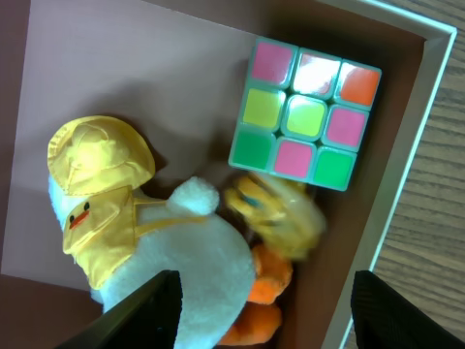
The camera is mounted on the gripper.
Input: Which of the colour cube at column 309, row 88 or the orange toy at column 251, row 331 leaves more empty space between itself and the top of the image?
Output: the orange toy
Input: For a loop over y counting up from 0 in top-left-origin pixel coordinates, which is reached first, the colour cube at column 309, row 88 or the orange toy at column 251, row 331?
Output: the colour cube
